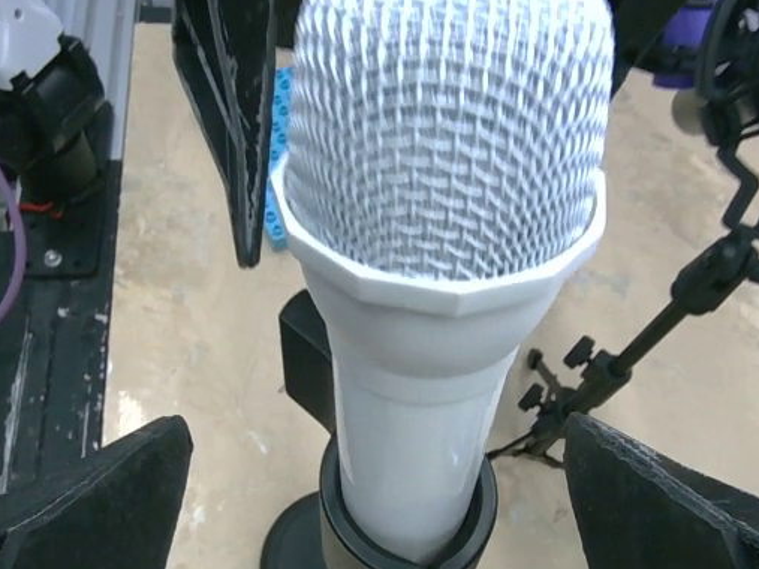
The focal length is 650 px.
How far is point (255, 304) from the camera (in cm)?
55.9
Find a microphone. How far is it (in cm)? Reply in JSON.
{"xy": [436, 177], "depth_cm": 8.0}
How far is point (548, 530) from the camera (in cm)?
49.8
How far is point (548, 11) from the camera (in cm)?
7.3
